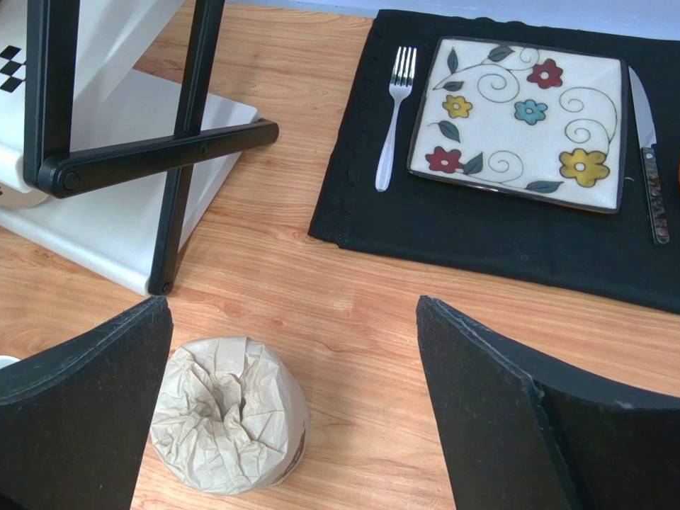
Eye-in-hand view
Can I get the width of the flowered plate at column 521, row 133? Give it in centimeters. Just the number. 21.4
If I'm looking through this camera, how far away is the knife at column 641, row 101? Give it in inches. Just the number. 20.0
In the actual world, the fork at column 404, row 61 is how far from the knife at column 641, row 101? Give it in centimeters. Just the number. 26.7
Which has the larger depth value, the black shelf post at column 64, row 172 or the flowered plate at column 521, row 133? flowered plate
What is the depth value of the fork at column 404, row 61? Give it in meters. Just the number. 0.560
